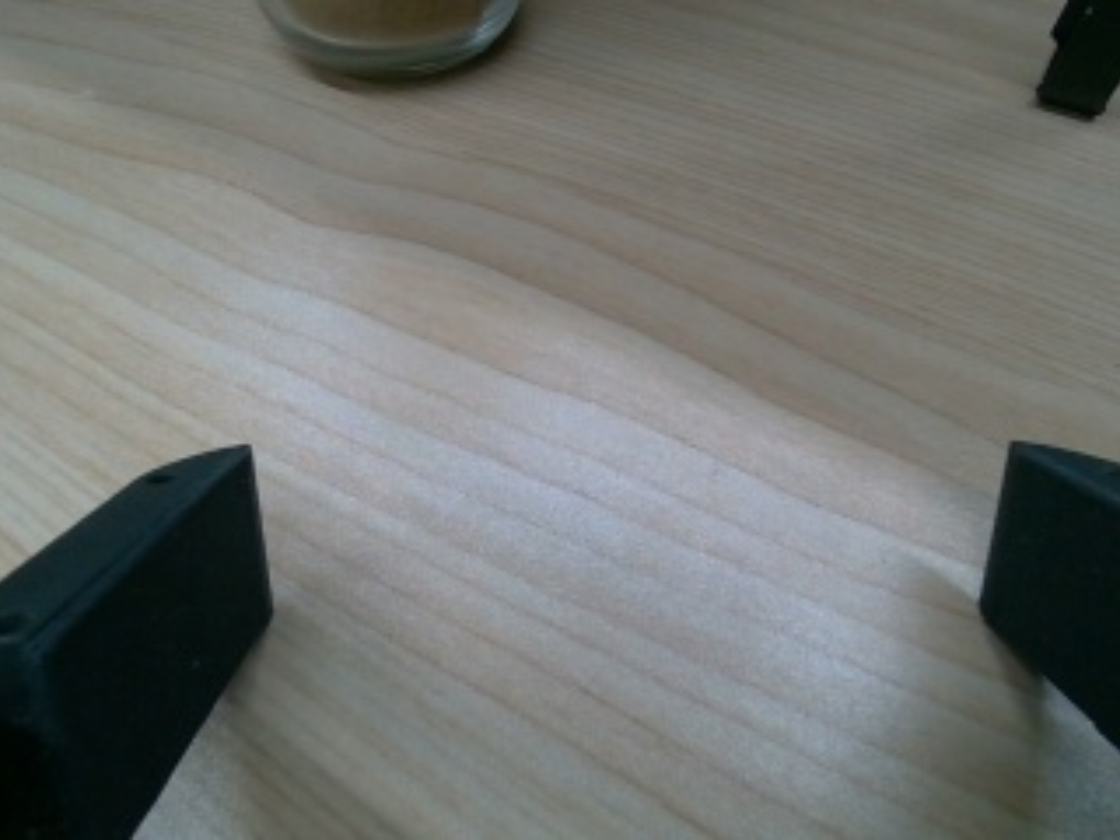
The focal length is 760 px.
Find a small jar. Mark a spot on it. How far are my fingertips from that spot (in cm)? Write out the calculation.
Where the fingertips would meet: pixel (612, 463), depth ~ 11.2 cm
Small jar: pixel (358, 36), depth ~ 14.8 cm
Forward = object depth - fingertip depth = 14.8 - 11.2 = 3.6 cm
Right of the fingertips ~ -4.7 cm
Down from the fingertips ~ -8.1 cm
Total distance = sqrt(forward**2 + right**2 + down**2) = sqrt(3.6**2 + (-4.7)**2 + (-8.1)**2) = 10.0 cm
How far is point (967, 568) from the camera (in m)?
0.095
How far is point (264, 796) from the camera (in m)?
0.078
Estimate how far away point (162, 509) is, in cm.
6.3
